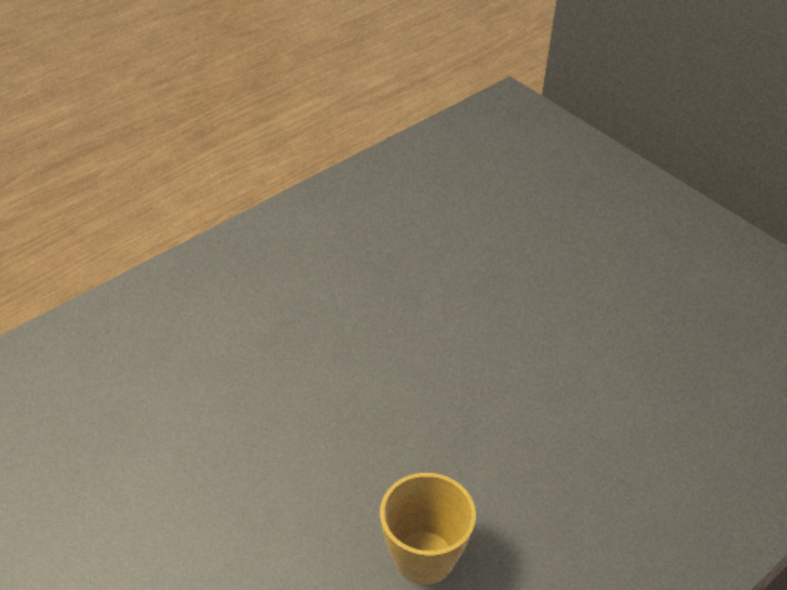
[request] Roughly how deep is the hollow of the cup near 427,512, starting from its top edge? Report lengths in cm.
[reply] 5.1
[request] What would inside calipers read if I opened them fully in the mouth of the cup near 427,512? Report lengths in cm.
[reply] 5.3
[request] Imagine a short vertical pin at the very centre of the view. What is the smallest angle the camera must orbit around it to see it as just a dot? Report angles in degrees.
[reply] 45
